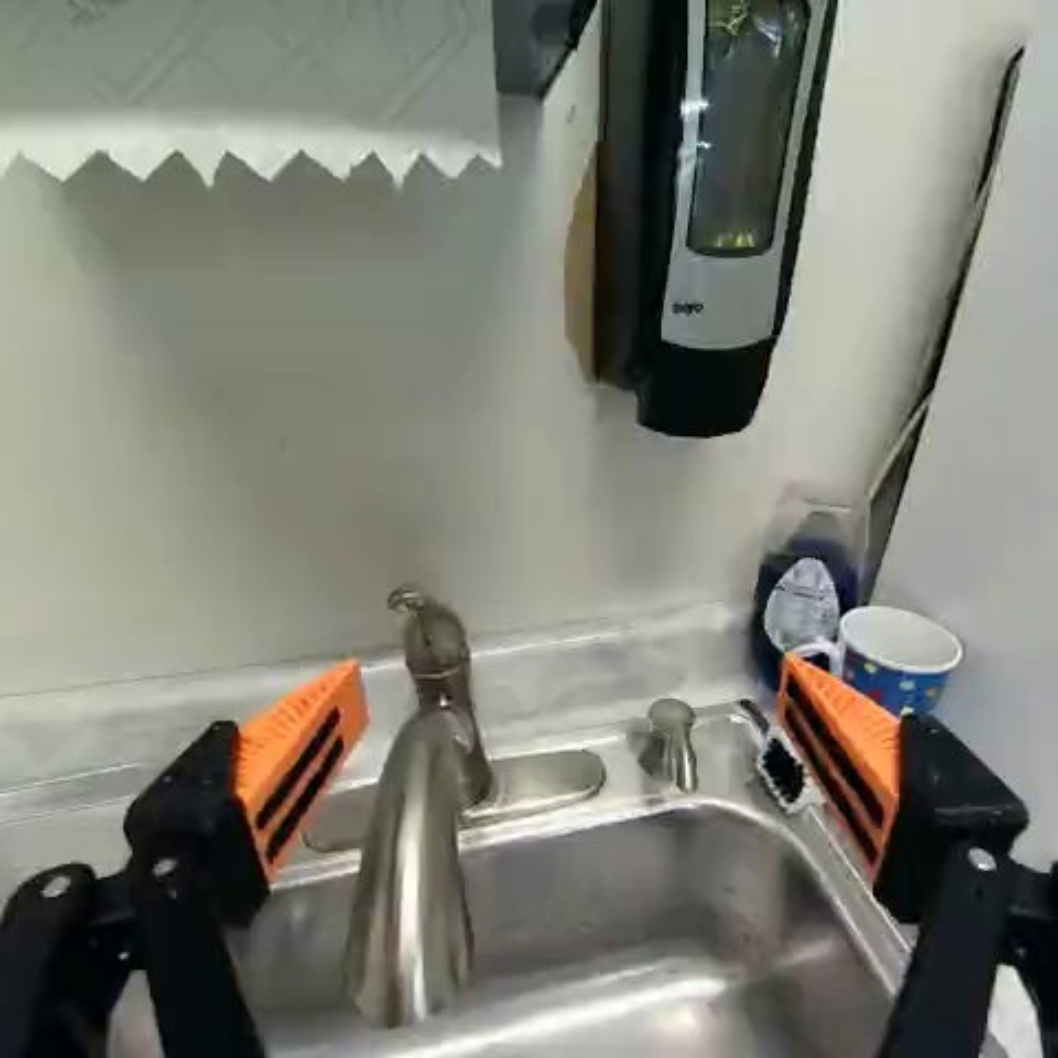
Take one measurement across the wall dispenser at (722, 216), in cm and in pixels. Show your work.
Actual size ≈ 12.8 cm
Edges: (598, 212), (801, 219)
Size in the image = sqrt((801 - 598)^2 + (219 - 212)^2) = 203 px
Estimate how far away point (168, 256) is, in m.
0.335
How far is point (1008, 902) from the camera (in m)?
0.096
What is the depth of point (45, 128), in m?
0.164
